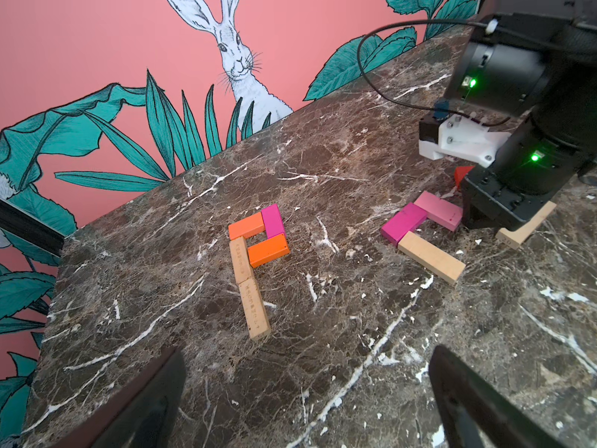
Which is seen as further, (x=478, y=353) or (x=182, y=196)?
(x=182, y=196)

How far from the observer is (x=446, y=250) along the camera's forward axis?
32.3 cm

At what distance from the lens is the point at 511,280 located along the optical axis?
0.931 feet

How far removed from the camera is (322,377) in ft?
0.934

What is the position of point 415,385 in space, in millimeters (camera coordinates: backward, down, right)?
(-258, 154, 119)

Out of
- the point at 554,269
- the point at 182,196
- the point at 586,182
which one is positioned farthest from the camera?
the point at 182,196

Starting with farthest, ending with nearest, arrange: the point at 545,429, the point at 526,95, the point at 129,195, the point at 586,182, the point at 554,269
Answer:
1. the point at 129,195
2. the point at 586,182
3. the point at 554,269
4. the point at 545,429
5. the point at 526,95

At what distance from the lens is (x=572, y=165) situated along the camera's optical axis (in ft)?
0.643

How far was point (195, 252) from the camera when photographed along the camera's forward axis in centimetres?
43.6

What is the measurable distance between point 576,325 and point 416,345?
0.507ft

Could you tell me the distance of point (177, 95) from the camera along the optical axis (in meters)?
0.509

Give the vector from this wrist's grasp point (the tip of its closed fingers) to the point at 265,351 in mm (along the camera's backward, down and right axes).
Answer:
(-220, 99, -43)

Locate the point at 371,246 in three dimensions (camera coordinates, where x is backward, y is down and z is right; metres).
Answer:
(-0.354, 0.030, 0.104)

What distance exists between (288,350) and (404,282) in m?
0.163

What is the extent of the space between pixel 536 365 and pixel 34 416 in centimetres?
60.7

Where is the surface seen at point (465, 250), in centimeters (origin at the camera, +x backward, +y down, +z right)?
(-31.7, 3.1, 21.3)

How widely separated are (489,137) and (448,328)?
0.655 ft

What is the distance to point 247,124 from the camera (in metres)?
0.603

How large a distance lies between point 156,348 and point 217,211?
224mm

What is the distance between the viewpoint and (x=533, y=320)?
0.849ft

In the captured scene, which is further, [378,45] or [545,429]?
[378,45]

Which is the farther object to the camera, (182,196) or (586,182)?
(182,196)

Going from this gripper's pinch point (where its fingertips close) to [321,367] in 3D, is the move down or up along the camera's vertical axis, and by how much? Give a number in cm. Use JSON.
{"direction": "down", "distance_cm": 10.5}

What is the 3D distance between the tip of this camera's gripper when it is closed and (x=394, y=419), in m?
0.221

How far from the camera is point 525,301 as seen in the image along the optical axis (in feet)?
0.886

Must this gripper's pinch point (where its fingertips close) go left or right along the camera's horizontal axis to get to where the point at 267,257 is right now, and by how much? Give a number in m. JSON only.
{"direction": "left", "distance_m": 0.048}

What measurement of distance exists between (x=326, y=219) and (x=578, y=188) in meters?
0.335
